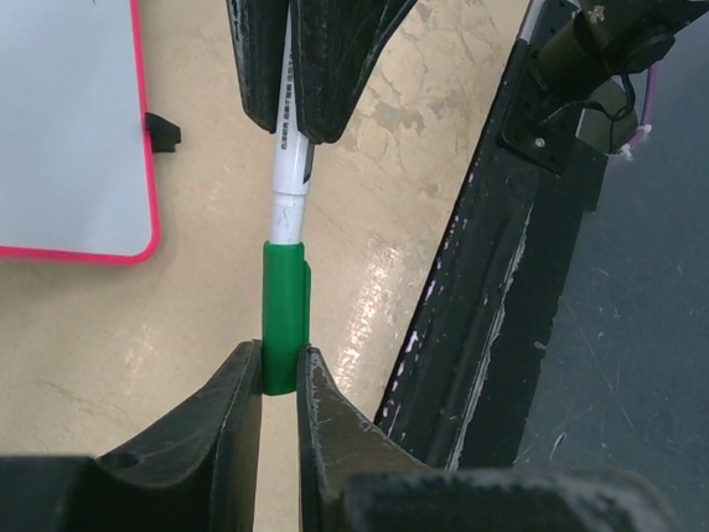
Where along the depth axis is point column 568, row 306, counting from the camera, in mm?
467 mm
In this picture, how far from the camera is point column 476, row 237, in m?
0.459 m
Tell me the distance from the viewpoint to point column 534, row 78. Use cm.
51.4 cm
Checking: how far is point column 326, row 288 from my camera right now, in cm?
40.4 cm
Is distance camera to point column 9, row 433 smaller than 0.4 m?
Yes
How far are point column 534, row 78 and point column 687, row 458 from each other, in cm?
35.8 cm
